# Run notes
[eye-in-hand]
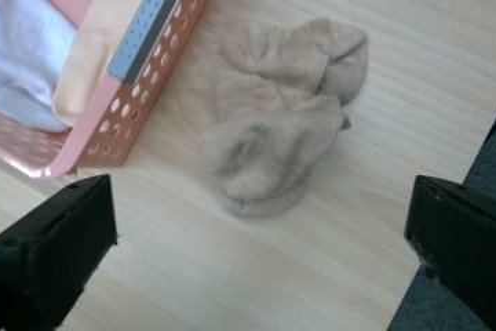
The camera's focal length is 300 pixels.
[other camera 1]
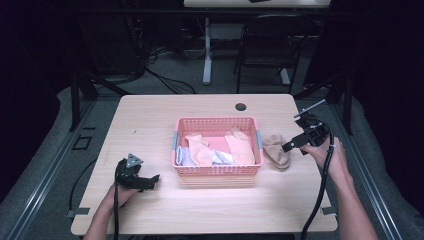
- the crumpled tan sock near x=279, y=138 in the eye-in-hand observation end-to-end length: 5.5 inches.
